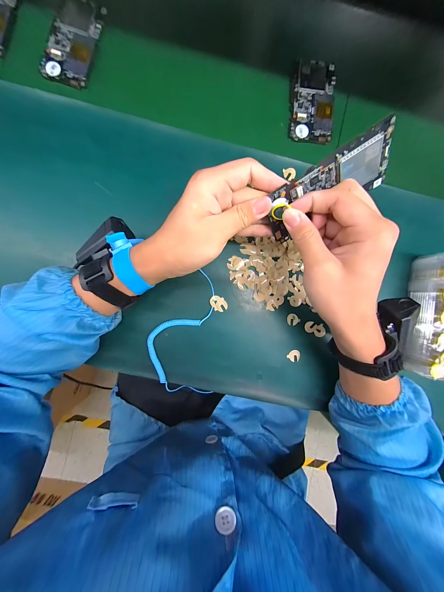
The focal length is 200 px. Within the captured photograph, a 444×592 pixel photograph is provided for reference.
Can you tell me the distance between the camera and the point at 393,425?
22.0cm

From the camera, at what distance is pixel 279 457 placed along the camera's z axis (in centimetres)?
40.1

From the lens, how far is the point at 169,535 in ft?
0.530

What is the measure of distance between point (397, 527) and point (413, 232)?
0.376 metres

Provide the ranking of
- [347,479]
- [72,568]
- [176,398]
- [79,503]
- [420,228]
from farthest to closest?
[176,398] > [420,228] > [347,479] > [79,503] > [72,568]

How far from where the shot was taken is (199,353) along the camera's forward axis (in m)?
0.297

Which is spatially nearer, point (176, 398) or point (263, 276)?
point (263, 276)

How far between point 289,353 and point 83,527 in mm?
271

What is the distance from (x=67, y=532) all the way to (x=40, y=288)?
201 mm

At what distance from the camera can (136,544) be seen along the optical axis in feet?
0.484

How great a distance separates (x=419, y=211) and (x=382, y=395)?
27.9 centimetres

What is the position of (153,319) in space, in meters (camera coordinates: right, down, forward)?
(-0.107, 0.037, 0.315)

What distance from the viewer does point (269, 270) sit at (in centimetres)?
29.5

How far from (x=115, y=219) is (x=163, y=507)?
290 mm

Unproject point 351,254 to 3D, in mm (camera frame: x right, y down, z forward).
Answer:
(108, -35, 169)

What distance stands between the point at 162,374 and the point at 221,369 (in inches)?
3.35

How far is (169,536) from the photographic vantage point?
0.527ft

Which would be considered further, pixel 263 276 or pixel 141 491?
pixel 263 276

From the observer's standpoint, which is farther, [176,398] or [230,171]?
[176,398]

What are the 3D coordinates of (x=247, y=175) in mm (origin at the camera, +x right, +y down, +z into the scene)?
(23, -109, 182)

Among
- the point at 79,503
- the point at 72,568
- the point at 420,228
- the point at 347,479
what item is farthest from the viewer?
the point at 420,228

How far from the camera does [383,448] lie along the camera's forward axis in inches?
9.42

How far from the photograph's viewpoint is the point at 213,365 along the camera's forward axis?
0.298 meters
